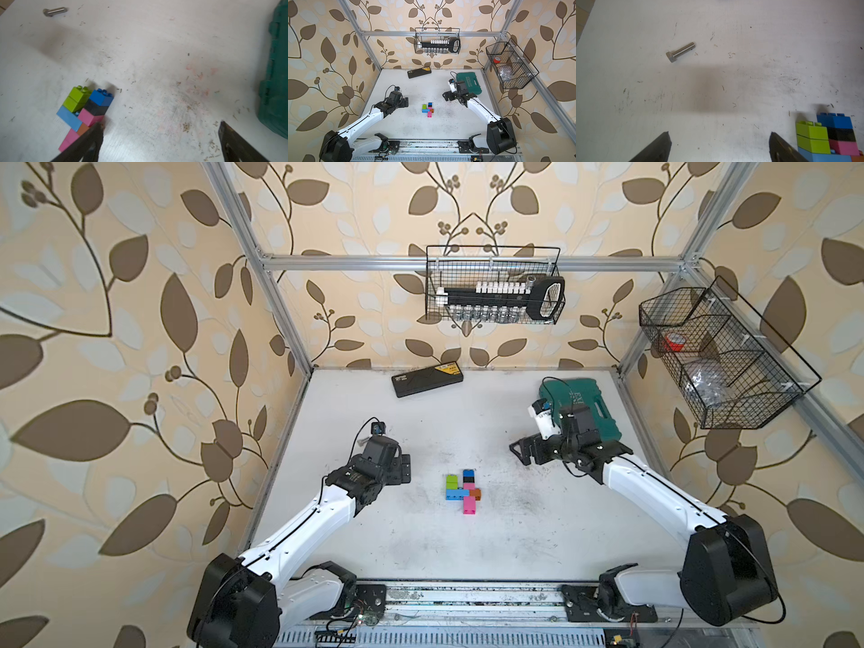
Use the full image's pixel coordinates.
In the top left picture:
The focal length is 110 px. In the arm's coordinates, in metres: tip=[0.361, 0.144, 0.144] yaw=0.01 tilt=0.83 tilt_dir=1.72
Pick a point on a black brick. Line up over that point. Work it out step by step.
Black brick: pixel (95, 107)
Going straight down, the gripper lands at: (172, 118)
Offset right in the picture ~ -0.150 m
Offset up in the picture ~ 0.018 m
Picture right, in the arm's axes = (cos(yaw), sin(yaw)) = (cos(0.01), sin(0.01)) = (1.000, 0.010)
Picture up, in the arm's axes = (-sin(yaw), cos(yaw)) = (-0.010, 1.000)
Move = offset right * picture right + offset up * picture up = -0.150 * (1.000, 0.010) + 0.018 * (-0.010, 1.000) = (-0.150, 0.016) m
Target = tip + move = (0.361, 0.144) + (-0.150, 0.016) = (0.211, 0.160) m
Length of the move = sqrt((-0.150)**2 + 0.016**2) = 0.151 m
Already lined up (within 0.02 m)? 0.151 >= 0.02, so no
